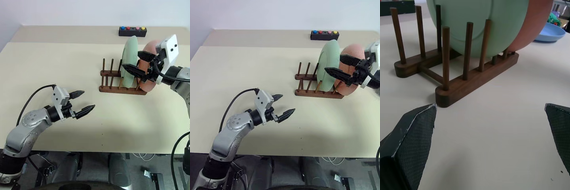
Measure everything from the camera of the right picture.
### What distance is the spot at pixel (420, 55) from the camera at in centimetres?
Approximately 28 centimetres.

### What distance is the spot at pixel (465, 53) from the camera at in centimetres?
Approximately 21 centimetres.

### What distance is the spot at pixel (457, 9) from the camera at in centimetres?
Approximately 24 centimetres.

